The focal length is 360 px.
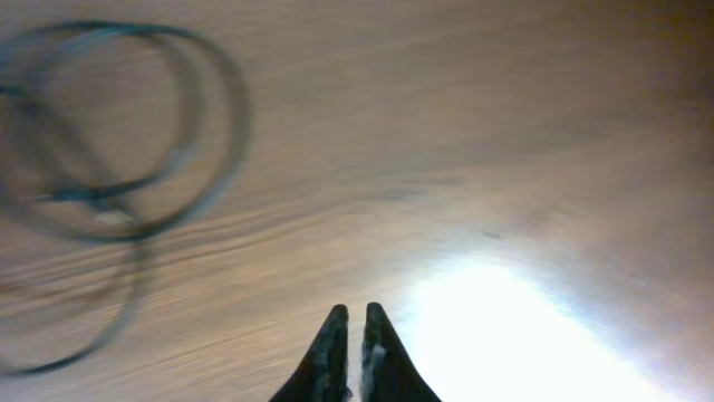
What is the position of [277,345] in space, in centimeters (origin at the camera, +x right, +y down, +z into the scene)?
(-6.6, 12.6, 31.1)

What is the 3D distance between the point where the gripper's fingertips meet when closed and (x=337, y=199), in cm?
23.3

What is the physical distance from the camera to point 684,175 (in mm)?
377

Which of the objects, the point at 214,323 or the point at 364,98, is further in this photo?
the point at 364,98

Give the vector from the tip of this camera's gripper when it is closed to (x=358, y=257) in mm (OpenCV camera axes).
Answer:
(5, 17, 230)

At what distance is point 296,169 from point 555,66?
10.96 inches

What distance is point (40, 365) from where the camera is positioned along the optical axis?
0.934ft

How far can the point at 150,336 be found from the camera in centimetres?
29.7

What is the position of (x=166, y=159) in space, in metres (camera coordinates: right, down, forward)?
(-0.159, -0.034, 0.306)

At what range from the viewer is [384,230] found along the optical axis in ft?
1.080

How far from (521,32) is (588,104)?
10.0 centimetres

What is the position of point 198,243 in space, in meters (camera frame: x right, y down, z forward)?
(-0.132, 0.038, 0.306)

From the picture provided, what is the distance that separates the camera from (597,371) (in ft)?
1.159

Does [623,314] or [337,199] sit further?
[623,314]

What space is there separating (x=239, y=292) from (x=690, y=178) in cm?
46.8

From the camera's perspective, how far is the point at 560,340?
1.145 ft

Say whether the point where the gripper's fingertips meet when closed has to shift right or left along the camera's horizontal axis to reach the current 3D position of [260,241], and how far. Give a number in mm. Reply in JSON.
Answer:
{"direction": "left", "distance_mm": 80}

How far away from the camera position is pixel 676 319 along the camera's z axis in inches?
14.49

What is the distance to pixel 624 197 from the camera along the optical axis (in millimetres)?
366

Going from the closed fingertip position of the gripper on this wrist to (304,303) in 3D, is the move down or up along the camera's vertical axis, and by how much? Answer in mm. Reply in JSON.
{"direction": "down", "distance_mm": 56}

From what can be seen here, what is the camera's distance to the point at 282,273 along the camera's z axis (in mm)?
315

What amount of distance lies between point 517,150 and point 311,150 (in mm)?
198

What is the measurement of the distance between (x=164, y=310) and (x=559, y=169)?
1.267 feet

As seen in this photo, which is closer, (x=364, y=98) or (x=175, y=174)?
(x=175, y=174)

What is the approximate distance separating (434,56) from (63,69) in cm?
32.3
